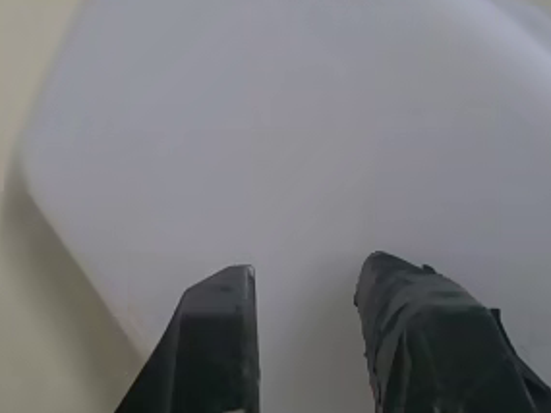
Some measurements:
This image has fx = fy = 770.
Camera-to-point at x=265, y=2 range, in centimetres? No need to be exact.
approximately 11 cm
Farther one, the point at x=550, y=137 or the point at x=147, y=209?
the point at x=147, y=209
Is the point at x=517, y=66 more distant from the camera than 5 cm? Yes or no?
yes
